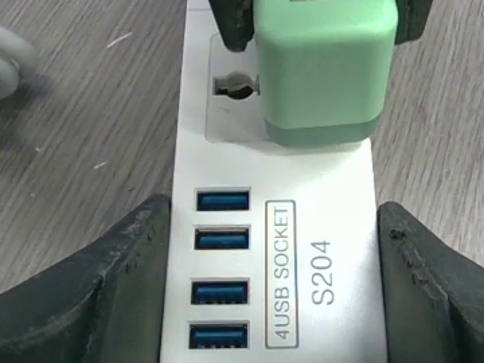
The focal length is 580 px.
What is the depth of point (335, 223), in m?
0.134
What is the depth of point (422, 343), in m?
0.096
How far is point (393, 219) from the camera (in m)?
0.128
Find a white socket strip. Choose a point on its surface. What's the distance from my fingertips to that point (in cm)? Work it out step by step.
Where the fingertips would meet: at (273, 215), depth ≈ 14.9 cm
White socket strip: at (273, 332), depth ≈ 12.4 cm
Ahead = object depth - fingertip depth = 12.4 - 14.9 = -2.5 cm
Right of the fingertips ≈ 0.0 cm
Down from the fingertips ≈ 2.2 cm
Straight-line distance = √(ahead² + right² + down²) = √((-2.5)² + 0.0² + 2.2²) = 3.3 cm
